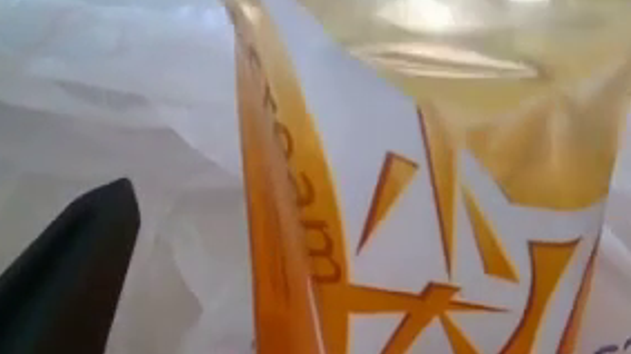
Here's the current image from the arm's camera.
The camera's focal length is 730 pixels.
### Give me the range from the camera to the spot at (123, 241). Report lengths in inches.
Its depth is about 4.6 inches.

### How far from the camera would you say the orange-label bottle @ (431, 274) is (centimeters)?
That's 8.9 centimeters.

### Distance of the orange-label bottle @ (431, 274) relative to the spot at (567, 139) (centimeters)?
My estimate is 2.3 centimeters.

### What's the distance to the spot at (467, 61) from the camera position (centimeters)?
The spot at (467, 61) sits about 7.7 centimeters away.

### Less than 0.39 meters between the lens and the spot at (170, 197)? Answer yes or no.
yes

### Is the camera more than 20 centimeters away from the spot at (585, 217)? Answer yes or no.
no

